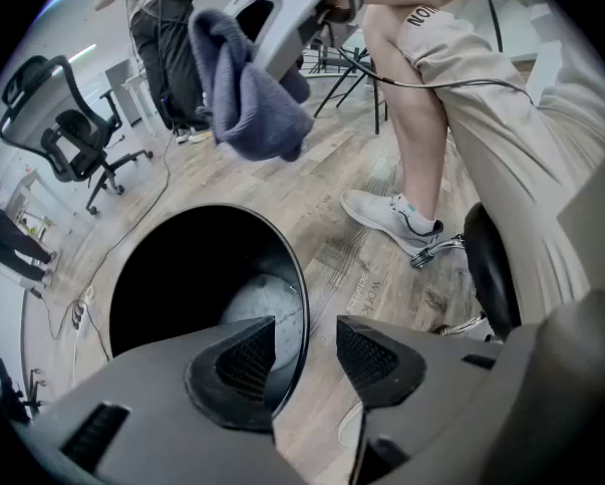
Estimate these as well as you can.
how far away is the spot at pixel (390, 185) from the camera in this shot The spot at pixel (390, 185) sits about 53.3 cm away.
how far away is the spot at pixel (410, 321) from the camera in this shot The spot at pixel (410, 321) sits about 29.9 cm away.
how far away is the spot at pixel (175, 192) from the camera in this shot The spot at pixel (175, 192) sits about 55.8 cm away.
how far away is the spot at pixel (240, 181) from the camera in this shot The spot at pixel (240, 181) sits about 55.6 cm away.
